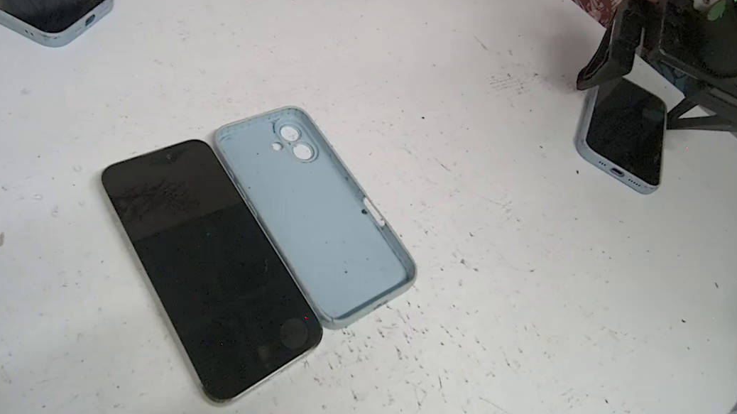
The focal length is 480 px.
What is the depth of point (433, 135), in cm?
39.2
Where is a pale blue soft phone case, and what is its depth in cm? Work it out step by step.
Pixel: (344, 255)
Edge pixels: (258, 117), (376, 306)
Apparent size = √((376 - 258)² + (306 - 117)²) = 223 px
Real size ≈ 15.2 cm
Distance = focal length · real size / apparent size = 480 · 15.2 / 223 = 32.7 cm
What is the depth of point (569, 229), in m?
0.369
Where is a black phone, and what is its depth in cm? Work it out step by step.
Pixel: (240, 314)
Edge pixels: (159, 150), (270, 374)
Apparent size = √((270 - 159)² + (374 - 150)²) = 250 px
Real size ≈ 14.5 cm
Distance = focal length · real size / apparent size = 480 · 14.5 / 250 = 27.8 cm
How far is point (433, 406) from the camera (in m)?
0.260
